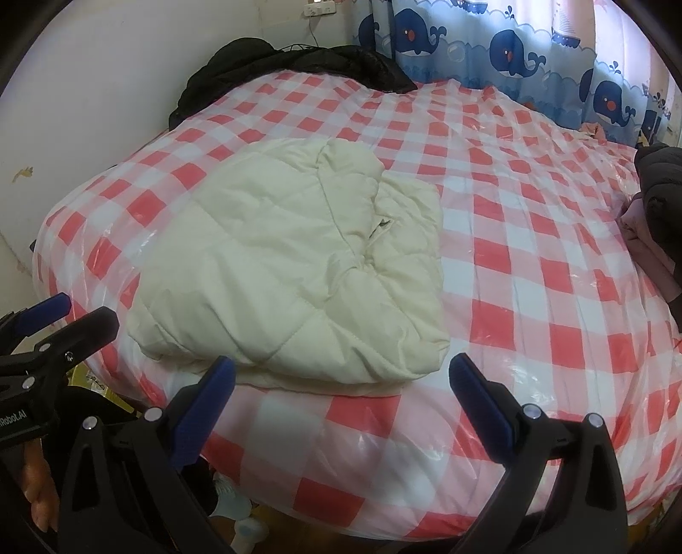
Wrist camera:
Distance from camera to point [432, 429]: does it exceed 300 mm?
No
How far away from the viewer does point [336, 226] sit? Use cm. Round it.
About 20 cm
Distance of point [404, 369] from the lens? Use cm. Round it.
About 15 cm
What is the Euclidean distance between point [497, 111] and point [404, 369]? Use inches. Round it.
About 35 in
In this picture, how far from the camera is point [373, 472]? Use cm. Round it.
About 16 cm
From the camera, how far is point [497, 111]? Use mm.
About 594 mm
